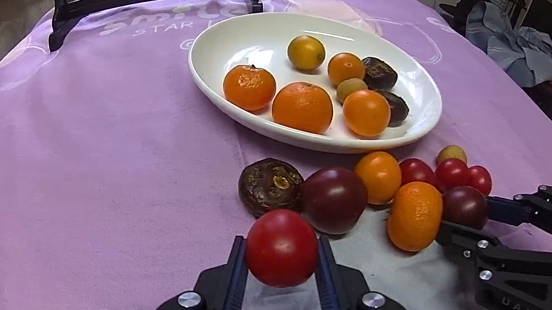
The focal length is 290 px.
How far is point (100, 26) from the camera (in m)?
0.37
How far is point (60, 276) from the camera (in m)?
0.14
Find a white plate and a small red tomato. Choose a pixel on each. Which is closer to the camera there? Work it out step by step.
White plate: pixel (256, 40), depth: about 31.9 cm
Small red tomato: pixel (280, 247), depth: about 10.1 cm
Depths: 10.1 < 31.9
Closer to the camera: small red tomato
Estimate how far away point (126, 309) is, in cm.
13.6
